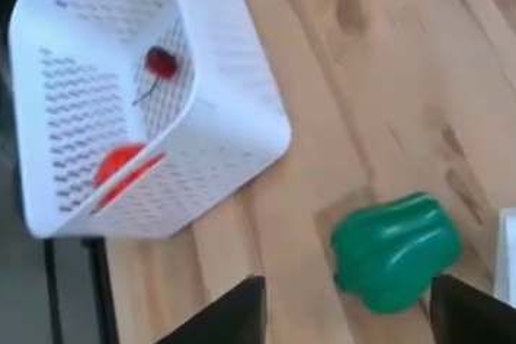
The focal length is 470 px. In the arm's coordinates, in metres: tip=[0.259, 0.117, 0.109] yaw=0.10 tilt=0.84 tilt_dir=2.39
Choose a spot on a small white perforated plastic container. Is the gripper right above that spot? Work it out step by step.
Small white perforated plastic container: at (134, 2)
Where the gripper would land: (495, 311)
Offset right in the picture: about -0.229 m
Offset up in the picture: about 0.231 m
Picture right, in the arm's axes = (cos(yaw), sin(yaw)) = (cos(0.10), sin(0.10)) = (0.995, 0.100)
Picture up, in the arm's axes = (-sin(yaw), cos(yaw)) = (-0.100, 0.995)
Move = offset right * picture right + offset up * picture up = -0.229 * (0.995, 0.100) + 0.231 * (-0.100, 0.995) = (-0.251, 0.207) m
Target = tip + move = (0.259, 0.117) + (-0.251, 0.207) = (0.008, 0.324) m
Length of the move = sqrt((-0.251)^2 + 0.207^2) = 0.325 m
Lined up (within 0.02 m)? 0.325 >= 0.02, so no
